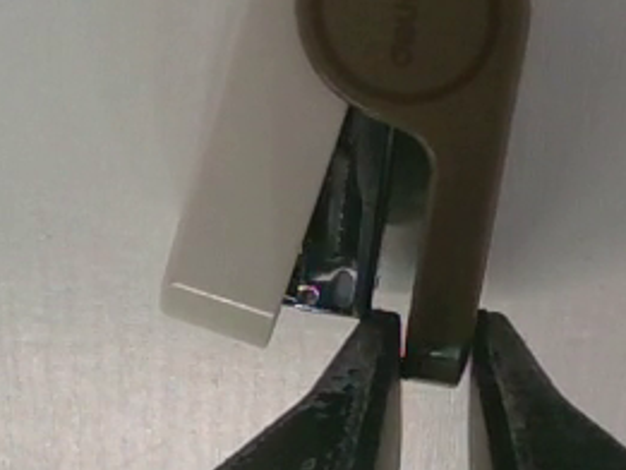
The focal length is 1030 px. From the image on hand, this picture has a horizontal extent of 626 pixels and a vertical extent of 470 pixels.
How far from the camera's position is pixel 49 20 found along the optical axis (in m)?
0.147

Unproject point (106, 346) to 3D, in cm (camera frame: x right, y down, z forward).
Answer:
(-3.2, 1.7, 16.8)

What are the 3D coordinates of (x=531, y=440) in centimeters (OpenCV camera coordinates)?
(2.0, 1.9, 9.3)

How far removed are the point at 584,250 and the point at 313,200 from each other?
0.154ft

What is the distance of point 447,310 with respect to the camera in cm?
12.8

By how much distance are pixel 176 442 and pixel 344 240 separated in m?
0.059

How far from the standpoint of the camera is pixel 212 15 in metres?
0.144

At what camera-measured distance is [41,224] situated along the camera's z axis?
16.0 centimetres

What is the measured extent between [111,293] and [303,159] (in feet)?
0.162

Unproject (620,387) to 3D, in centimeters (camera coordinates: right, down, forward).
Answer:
(4.9, 2.4, 16.0)

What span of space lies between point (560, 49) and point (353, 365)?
0.055m

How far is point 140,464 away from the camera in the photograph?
6.96 inches

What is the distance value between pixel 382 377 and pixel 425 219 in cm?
2.2

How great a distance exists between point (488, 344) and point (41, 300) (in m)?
0.076

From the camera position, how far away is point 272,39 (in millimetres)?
128

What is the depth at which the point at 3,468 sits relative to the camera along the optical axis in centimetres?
18.0

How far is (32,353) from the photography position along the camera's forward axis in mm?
170

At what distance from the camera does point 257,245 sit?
0.443 ft
